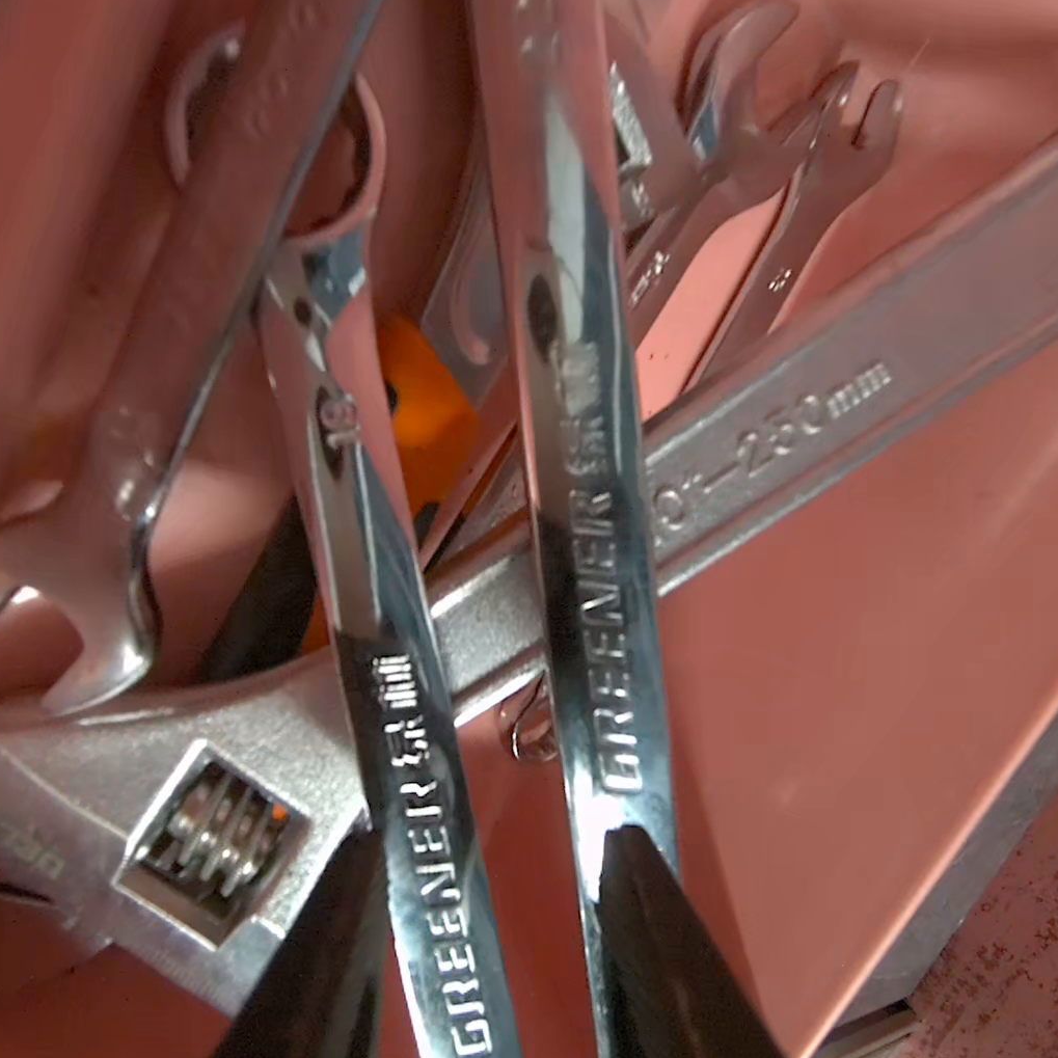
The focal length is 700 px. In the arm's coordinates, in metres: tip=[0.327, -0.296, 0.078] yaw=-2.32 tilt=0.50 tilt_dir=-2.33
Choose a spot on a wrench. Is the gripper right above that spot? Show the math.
Wrench: pixel (27, 814)
Spot straight below the gripper: (457, 793)
Error right in the picture ≈ -0.057 m
Error up in the picture ≈ -0.003 m
Picture right, in the arm's axes = (cos(yaw), sin(yaw)) = (cos(-2.32), sin(-2.32)) = (-0.681, -0.732)
Picture up, in the arm's axes = (-sin(yaw), cos(yaw)) = (0.732, -0.681)
Move = error right * picture right + error up * picture up = -0.057 * (-0.681, -0.732) + (-0.003) * (0.732, -0.681) = (0.037, 0.044) m
Goal = tip + move = (0.327, -0.296) + (0.037, 0.044) = (0.364, -0.252) m
Distance to move = sqrt(0.037^2 + 0.044^2) = 0.057 m
Lined up (within 0.02 m)? 0.057 >= 0.02, so no
